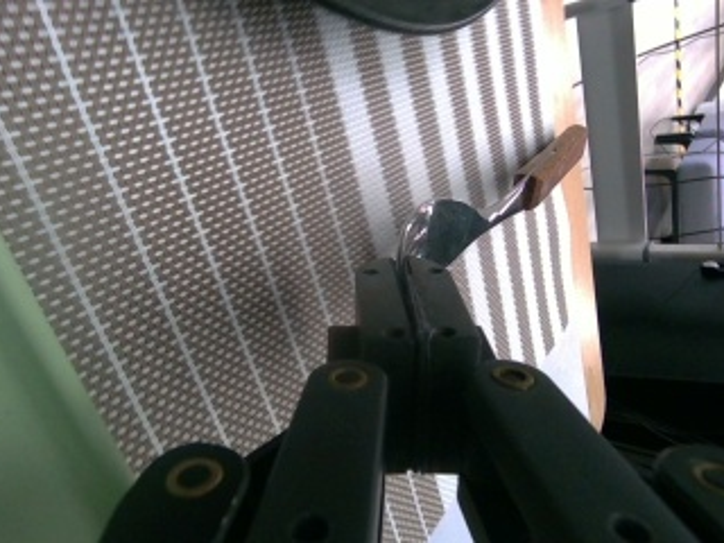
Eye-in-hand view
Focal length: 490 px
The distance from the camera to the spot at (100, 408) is 8.6 cm.
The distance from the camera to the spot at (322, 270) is 12.4 cm.
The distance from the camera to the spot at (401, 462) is 8.0 cm.
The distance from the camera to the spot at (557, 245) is 24.4 cm.
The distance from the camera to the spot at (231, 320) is 10.5 cm.
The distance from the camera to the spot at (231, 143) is 10.2 cm.
